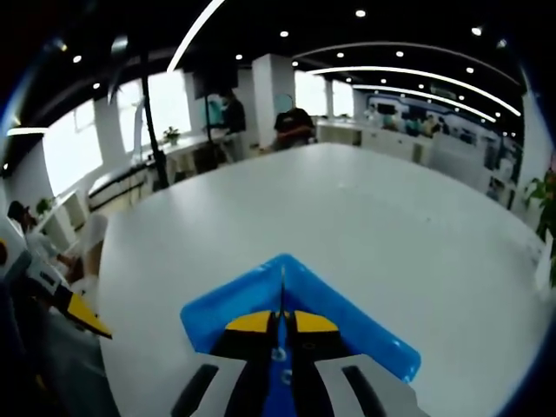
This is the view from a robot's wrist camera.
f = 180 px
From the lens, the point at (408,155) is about 1.78 metres away.
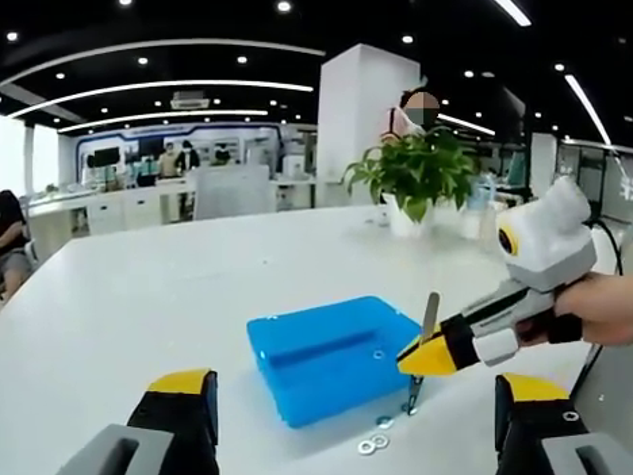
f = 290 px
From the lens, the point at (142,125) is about 4.29 metres away.
